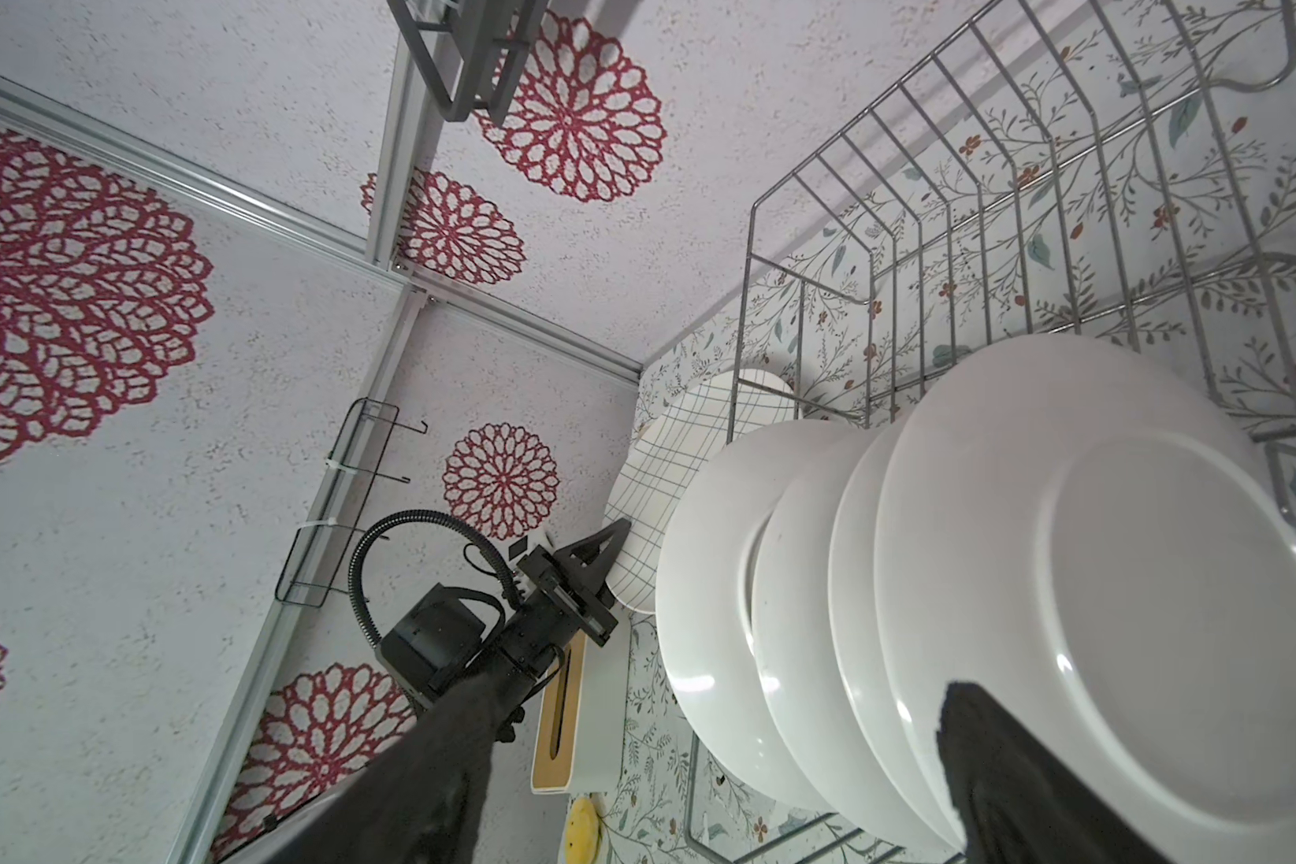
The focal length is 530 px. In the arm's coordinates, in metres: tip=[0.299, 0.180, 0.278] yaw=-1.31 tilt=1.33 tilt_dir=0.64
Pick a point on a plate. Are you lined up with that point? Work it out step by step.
Plate: pixel (728, 502)
Where the gripper would land, going straight down: (1253, 781)
Offset right in the image: about -0.131 m
Offset up in the image: about 0.128 m
Image right, in the arm's axes = (cos(yaw), sin(yaw)) = (cos(-1.31), sin(-1.31)) = (0.258, -0.966)
Image up, in the arm's axes = (-sin(yaw), cos(yaw)) = (0.966, 0.258)
Move = offset right * image right + offset up * image up = -0.131 * (0.258, -0.966) + 0.128 * (0.966, 0.258) = (0.090, 0.160) m
Target = tip + move = (0.299, 0.180) + (0.090, 0.160) = (0.389, 0.340) m
Distance to move = sqrt(0.090^2 + 0.160^2) = 0.184 m
Lined up (within 0.02 m)? 0.184 >= 0.02, so no
